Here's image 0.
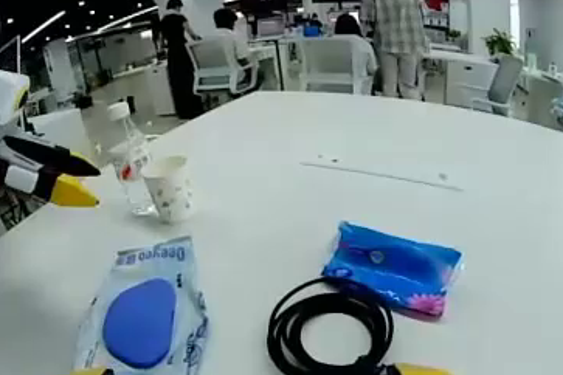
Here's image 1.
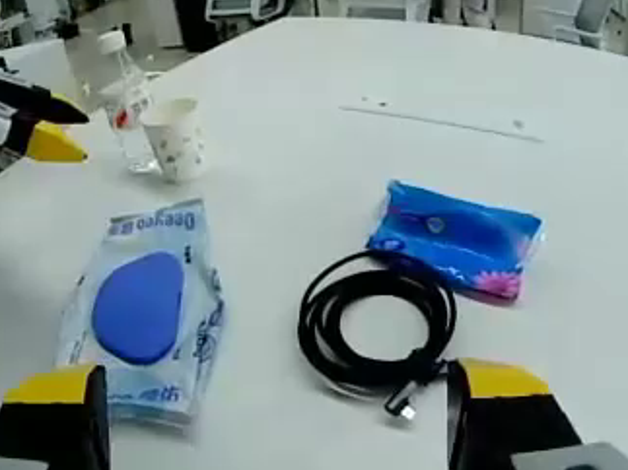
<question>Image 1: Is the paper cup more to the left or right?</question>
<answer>Left.</answer>
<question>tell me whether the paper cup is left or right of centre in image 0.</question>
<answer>Left.</answer>
